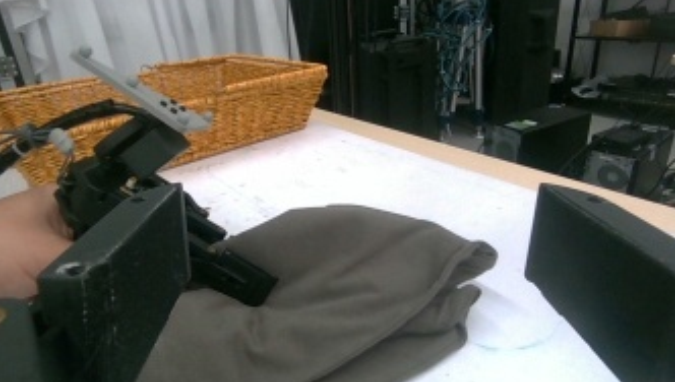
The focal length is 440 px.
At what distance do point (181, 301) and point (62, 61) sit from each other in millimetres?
1769

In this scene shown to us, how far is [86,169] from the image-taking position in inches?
9.54

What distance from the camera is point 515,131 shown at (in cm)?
156.0

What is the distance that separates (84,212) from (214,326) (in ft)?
0.324

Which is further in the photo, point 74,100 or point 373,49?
point 373,49

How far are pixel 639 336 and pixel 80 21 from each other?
1.979 metres

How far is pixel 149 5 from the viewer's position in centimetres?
174.1

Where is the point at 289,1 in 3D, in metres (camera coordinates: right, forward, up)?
(-0.225, 2.031, 0.887)

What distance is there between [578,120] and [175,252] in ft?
6.099

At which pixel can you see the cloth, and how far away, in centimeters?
(364, 265), 28.5 centimeters

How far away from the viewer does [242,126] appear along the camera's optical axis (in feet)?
1.862

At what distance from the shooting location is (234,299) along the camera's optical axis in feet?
0.926

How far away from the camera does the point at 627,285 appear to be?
7.5cm

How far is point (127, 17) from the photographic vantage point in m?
1.705

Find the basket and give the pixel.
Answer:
(232,82)

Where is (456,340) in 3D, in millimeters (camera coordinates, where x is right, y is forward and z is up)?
(67, 257, -85)

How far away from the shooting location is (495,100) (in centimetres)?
241.2

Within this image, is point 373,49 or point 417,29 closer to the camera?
point 373,49
